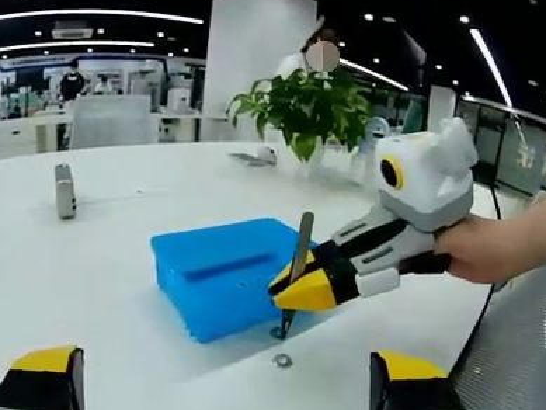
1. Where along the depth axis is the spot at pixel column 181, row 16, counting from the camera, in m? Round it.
3.73 metres
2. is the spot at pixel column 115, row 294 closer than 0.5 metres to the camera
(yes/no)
yes
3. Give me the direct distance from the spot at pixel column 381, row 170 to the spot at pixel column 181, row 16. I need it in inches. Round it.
187 inches
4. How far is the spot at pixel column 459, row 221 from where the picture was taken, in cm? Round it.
21 centimetres
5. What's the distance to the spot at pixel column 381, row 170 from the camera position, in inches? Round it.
9 inches
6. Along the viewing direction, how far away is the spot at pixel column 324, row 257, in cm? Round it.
24 centimetres
